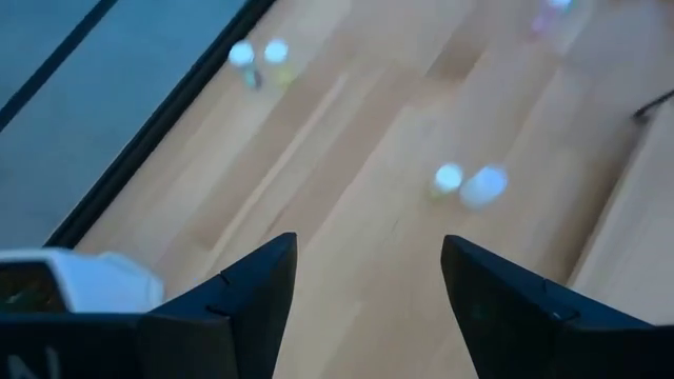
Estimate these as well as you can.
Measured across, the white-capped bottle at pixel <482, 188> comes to 1.3 in.
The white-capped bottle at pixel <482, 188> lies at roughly 14.1 in from the camera.
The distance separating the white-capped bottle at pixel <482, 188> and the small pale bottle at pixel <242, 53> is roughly 12.5 in.
